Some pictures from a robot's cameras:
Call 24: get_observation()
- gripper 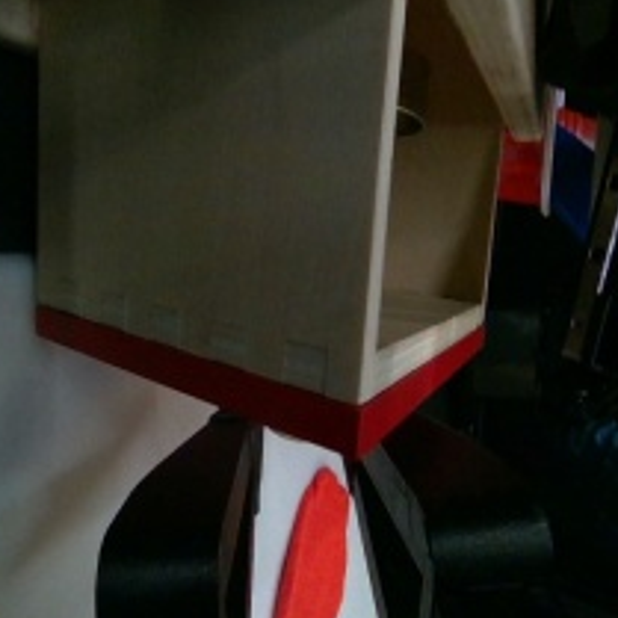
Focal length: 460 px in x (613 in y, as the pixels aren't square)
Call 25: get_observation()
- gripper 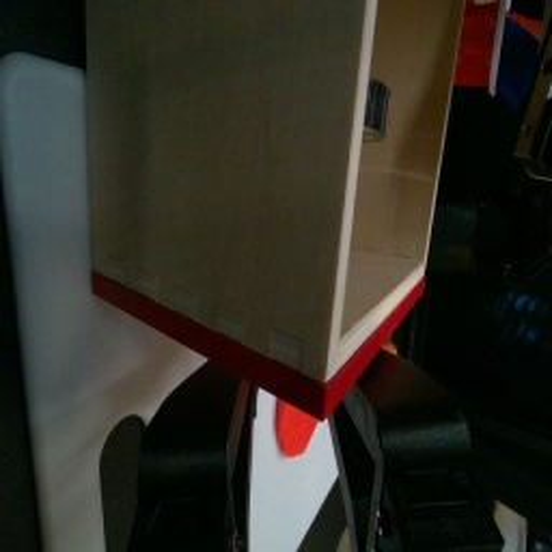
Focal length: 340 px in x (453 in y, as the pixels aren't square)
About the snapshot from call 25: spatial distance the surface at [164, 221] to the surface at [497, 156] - 69 cm
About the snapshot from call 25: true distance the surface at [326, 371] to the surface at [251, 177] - 3 cm
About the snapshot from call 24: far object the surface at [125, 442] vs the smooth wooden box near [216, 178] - The surface at [125, 442]
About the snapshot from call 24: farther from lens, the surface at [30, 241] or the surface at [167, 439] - The surface at [167, 439]
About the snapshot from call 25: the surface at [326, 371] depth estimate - 7 cm
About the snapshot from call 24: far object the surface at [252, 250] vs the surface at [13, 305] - The surface at [13, 305]
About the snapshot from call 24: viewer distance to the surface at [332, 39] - 7 cm
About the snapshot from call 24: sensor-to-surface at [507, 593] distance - 7 cm
